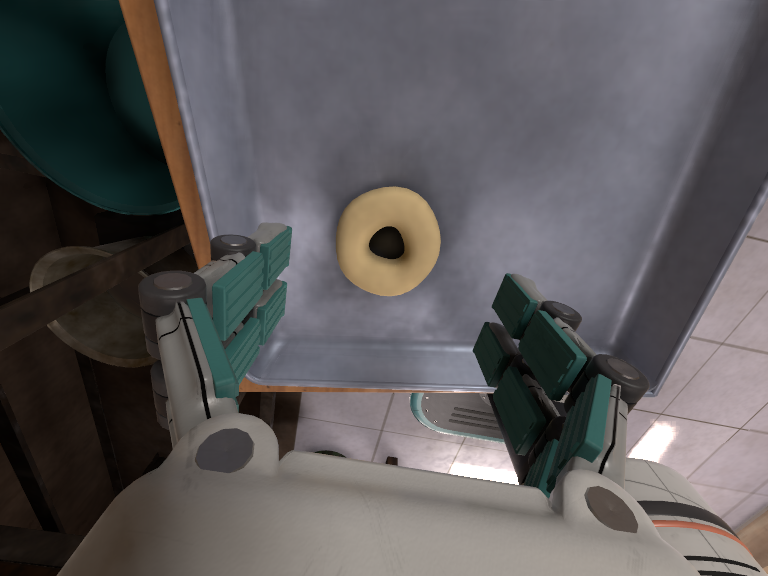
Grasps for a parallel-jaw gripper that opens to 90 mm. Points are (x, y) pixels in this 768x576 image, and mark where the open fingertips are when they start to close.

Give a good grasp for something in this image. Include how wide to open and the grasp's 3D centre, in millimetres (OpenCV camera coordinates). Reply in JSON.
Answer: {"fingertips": [[323, 237], [451, 241]], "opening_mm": 89, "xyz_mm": [2, -34, 220]}

